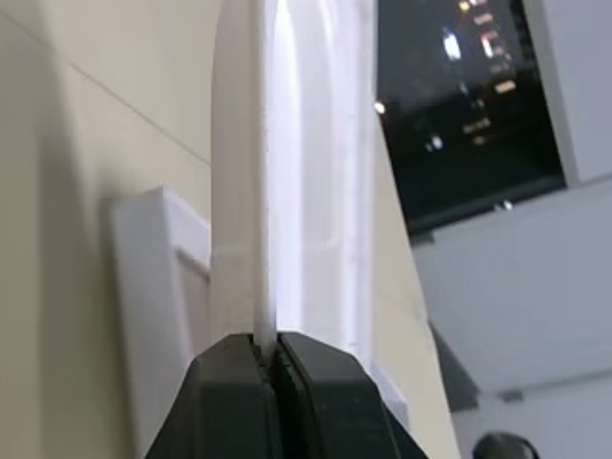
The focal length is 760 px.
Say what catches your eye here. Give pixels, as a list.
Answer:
- thin panel [307,43]

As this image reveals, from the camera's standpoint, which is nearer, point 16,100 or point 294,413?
point 294,413

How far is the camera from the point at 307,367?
8.1cm

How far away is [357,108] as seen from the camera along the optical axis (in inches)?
7.40

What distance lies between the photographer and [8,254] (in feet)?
0.73

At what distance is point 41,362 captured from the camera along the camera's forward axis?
0.22m

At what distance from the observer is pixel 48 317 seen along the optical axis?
227 mm

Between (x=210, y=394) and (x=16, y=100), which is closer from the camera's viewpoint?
(x=210, y=394)

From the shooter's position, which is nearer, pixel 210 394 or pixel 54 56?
pixel 210 394

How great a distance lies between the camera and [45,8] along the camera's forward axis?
0.964 ft

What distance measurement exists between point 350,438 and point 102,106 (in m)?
0.27

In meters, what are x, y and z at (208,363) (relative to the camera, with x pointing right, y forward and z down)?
(-0.011, 0.082, 0.015)

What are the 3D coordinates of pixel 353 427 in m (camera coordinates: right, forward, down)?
(0.004, 0.070, 0.018)

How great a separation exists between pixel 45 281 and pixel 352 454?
0.19 m

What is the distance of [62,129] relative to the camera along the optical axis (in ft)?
0.91

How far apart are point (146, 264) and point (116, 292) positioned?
17 mm

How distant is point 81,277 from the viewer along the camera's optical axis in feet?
0.82
